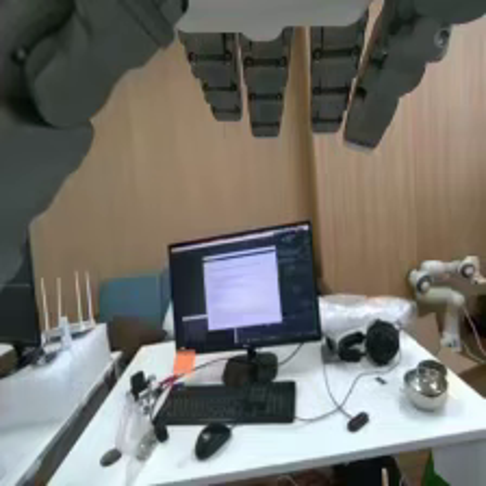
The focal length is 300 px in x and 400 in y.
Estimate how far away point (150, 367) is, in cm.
127.3
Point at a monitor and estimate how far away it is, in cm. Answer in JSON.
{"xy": [250, 291], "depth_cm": 110.0}
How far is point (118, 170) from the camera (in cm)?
279.4
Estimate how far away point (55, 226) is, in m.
2.832
